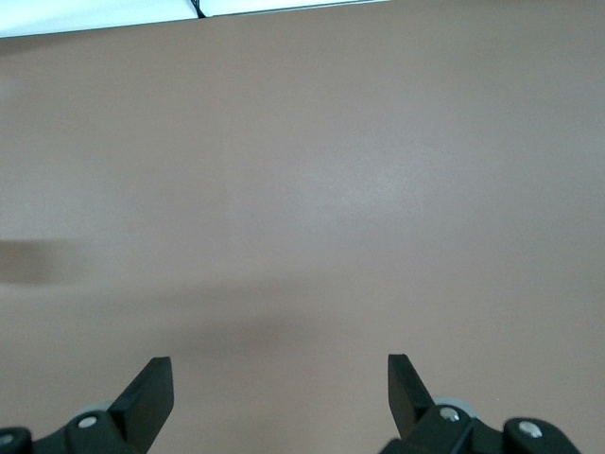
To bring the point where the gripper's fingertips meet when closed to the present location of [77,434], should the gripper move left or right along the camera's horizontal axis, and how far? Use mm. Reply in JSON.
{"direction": "left", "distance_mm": 51}

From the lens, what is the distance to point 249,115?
2.061 feet

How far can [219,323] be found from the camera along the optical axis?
63.6 centimetres

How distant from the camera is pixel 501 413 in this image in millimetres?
625

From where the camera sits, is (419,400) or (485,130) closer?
(419,400)

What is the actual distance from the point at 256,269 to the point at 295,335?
133mm

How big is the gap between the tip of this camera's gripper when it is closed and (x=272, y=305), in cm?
47.7

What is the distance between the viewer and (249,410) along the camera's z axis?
2.091ft

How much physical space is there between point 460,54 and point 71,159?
0.699 m

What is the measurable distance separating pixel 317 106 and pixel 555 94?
0.404 m

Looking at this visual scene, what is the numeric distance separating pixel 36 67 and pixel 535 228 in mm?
911

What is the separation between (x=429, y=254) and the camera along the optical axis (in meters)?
0.624

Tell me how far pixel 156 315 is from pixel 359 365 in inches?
14.37

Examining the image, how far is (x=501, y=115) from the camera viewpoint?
0.616 metres

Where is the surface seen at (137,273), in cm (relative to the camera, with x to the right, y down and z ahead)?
(-29.4, 7.9, 63.9)

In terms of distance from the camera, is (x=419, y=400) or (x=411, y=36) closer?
(x=419, y=400)

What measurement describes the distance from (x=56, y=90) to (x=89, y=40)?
106 mm

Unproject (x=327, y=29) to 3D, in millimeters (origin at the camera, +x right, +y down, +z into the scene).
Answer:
(39, -340, 623)

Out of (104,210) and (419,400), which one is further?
(104,210)

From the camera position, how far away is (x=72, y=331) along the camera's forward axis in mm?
644

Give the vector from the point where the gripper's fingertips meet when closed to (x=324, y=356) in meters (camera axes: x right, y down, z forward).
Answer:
(0.045, 0.161, 0.468)

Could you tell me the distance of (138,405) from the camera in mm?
119

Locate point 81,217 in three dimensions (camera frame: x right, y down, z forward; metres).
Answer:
(-0.393, -0.020, 0.640)

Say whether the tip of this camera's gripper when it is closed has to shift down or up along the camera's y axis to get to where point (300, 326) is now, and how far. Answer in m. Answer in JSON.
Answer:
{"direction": "down", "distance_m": 0.110}

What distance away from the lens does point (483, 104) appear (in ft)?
2.025
